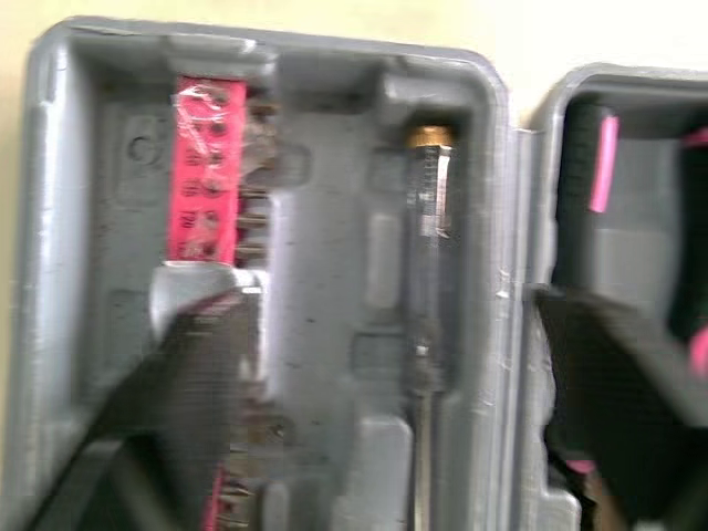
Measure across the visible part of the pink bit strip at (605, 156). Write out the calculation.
Physical size: about 2.6 cm
Endpoints: (597, 212), (611, 116)
Size in pixels = sqrt((611 - 597)^2 + (212 - 116)^2) = 97 px
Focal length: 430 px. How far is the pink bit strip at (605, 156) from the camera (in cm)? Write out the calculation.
Depth = focal length * physical size / size in pixels = 430 * 2.6 / 97 = 11.5 cm
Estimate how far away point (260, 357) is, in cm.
11.2
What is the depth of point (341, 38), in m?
0.106
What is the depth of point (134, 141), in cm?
11.6
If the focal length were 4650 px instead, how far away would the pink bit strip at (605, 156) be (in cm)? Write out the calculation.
Depth = focal length * physical size / size in pixels = 4650 * 2.6 / 97 = 124.6 cm
